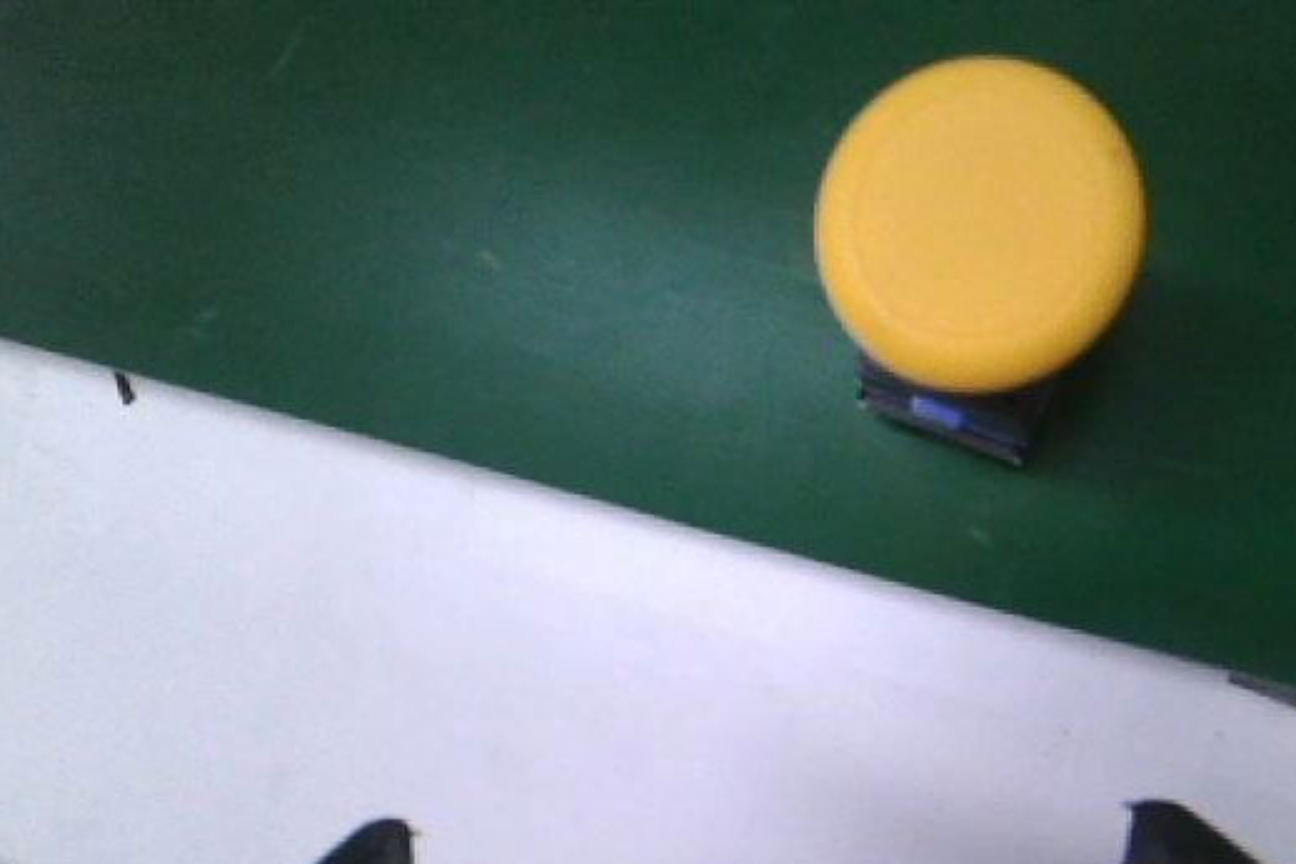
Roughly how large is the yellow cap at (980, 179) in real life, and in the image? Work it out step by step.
Physical span ≈ 3.8 cm
Edges: (980, 58), (980, 390)
Apparent span = 390 - 58 = 332 px
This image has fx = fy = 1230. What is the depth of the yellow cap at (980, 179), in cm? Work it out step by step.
Depth = focal length * physical span / apparent span = 1230 * 3.8 / 332 = 14.1 cm
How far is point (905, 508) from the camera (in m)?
0.221
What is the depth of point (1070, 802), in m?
0.282
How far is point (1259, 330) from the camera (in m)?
0.210
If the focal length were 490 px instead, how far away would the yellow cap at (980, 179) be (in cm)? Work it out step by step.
Depth = focal length * physical span / apparent span = 490 * 3.8 / 332 = 5.6 cm
